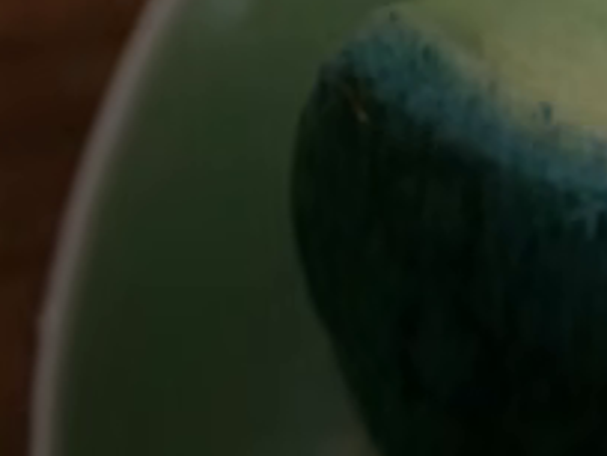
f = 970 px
Q: I'd like to know how much farther the spot at (34, 99) is than the spot at (260, 236) from where the camera is.
A: 21 mm
Q: Which is farther away in this picture, the spot at (78, 61) or the spot at (328, 442)?
A: the spot at (78, 61)
Q: From the camera, how far is the spot at (4, 365)?
A: 131 mm
Q: Guess how far the spot at (516, 445) is from the lens.
A: 68 mm
Q: what is distance of the spot at (441, 380) to the camera
A: 70 mm
Q: What's the as-the-crow-flies distance from the spot at (260, 236) to the spot at (78, 61)?
A: 39 mm
